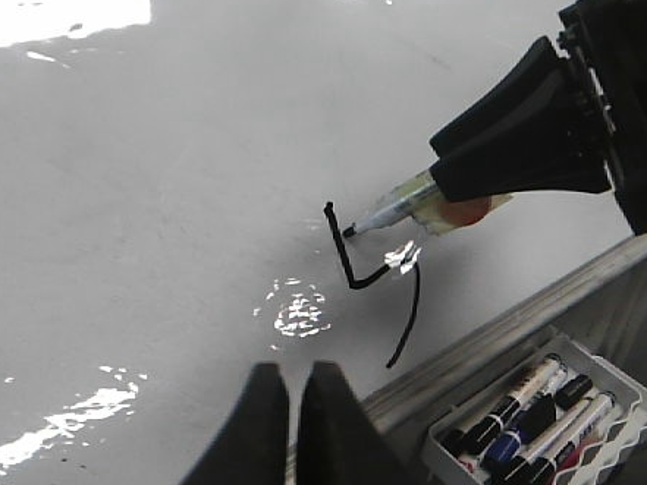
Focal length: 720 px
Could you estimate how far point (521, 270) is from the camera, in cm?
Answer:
45.6 centimeters
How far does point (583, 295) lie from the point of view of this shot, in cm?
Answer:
48.0 centimeters
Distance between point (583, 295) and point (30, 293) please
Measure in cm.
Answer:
34.7 centimeters
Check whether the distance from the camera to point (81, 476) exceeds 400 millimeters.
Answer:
no
